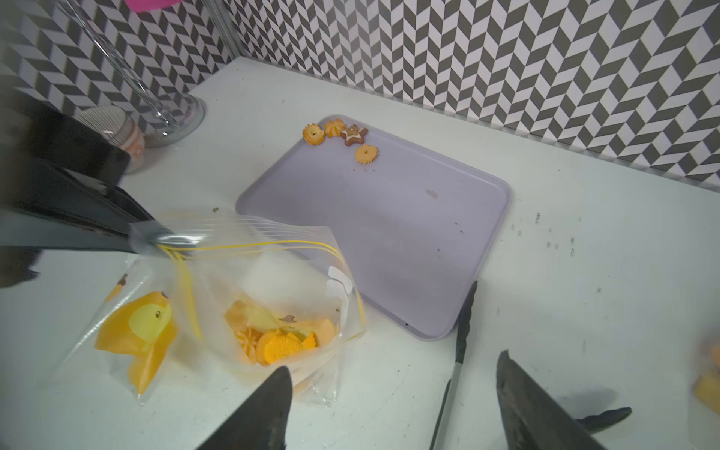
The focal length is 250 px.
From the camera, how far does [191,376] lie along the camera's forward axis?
0.29 meters

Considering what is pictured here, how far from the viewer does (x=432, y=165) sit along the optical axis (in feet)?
1.47

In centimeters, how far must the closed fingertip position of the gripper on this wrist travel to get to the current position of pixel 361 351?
22.1

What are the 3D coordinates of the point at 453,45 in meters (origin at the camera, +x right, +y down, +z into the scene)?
(0.151, -0.298, 0.437)

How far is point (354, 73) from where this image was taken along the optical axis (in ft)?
1.86

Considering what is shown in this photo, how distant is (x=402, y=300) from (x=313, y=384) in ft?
0.46

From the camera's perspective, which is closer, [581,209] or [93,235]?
[93,235]

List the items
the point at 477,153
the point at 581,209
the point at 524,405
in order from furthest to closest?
the point at 477,153, the point at 581,209, the point at 524,405

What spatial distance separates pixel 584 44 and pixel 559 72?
40 mm

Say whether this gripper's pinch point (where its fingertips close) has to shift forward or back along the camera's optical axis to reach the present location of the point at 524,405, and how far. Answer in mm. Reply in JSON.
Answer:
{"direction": "back", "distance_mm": 29}

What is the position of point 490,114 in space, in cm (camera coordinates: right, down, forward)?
(23.4, -20.4, 47.7)

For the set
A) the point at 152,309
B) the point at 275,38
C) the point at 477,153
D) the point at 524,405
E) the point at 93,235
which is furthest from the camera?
the point at 275,38

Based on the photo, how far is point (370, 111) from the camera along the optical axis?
1.765 feet

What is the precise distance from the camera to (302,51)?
60.0cm

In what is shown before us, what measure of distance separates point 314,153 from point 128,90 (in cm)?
45.2

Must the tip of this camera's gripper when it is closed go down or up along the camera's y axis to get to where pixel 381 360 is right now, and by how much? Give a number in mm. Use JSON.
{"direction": "down", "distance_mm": 91}

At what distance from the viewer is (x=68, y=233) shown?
14.6 centimetres

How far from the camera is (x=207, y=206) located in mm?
418

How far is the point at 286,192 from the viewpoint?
42.6 centimetres

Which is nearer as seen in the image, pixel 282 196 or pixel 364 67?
pixel 282 196

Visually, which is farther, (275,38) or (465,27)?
(275,38)

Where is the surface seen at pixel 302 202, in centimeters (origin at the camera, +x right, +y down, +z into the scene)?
(-10.5, -4.3, 41.5)

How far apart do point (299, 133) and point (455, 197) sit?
0.33m

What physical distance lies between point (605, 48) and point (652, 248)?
0.27 m

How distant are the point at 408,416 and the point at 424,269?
160mm

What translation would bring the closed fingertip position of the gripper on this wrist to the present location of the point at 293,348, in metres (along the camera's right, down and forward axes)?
(-0.075, 0.061, 0.161)

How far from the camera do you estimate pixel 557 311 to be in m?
0.31
